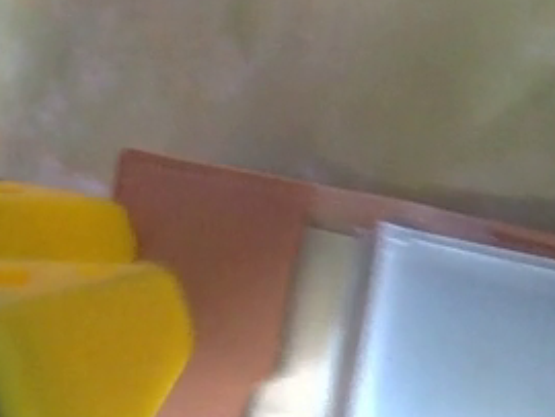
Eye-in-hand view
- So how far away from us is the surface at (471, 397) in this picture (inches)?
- Roughly 5.4 inches.
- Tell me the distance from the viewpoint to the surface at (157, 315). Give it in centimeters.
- It's 12.5 centimeters away.
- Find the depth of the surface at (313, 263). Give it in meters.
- The surface at (313, 263) sits about 0.172 meters away.
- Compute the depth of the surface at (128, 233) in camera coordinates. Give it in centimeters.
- 19.1 centimeters from the camera.
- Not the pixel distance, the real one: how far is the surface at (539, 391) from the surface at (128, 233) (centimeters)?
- About 10.3 centimeters.
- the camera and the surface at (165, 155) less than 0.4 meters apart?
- yes
